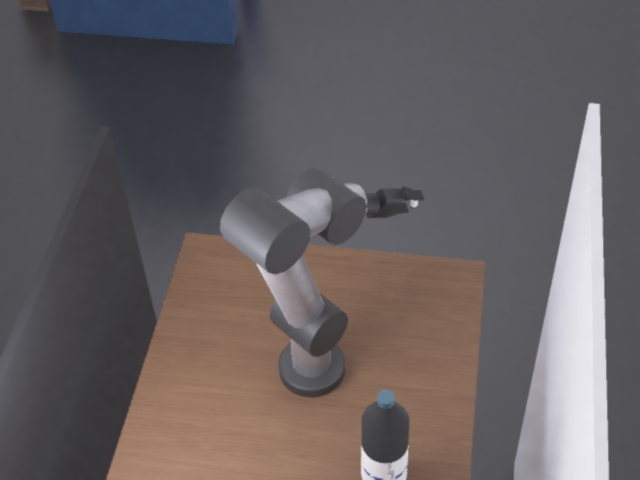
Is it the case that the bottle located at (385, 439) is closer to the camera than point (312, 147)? yep
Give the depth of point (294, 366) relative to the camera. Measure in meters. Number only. 2.24
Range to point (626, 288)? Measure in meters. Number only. 3.58
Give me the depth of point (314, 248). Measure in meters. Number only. 2.52
